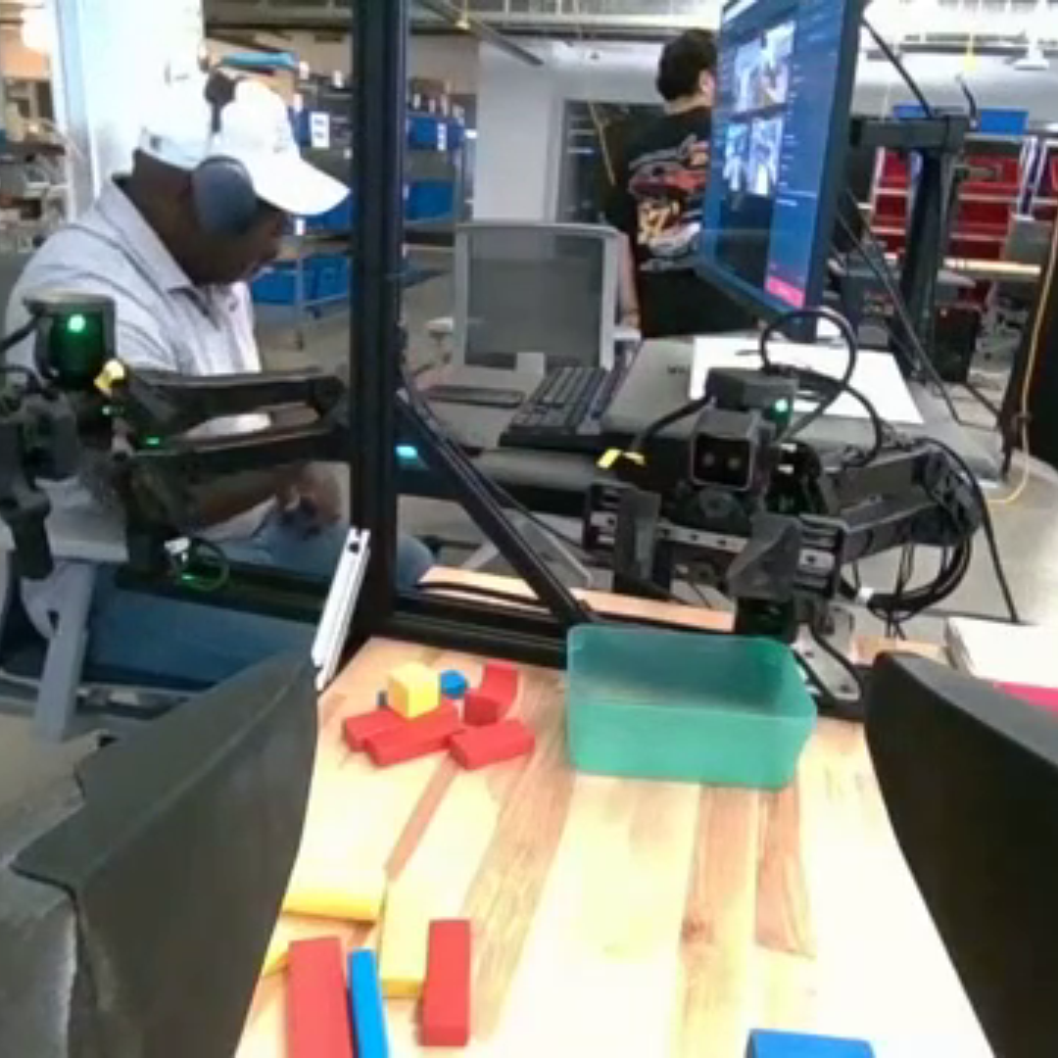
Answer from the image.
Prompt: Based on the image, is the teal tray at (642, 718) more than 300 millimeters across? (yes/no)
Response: no

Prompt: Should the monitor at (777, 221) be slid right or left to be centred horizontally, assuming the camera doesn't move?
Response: left

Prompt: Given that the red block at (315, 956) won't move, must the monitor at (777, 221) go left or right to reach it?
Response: left

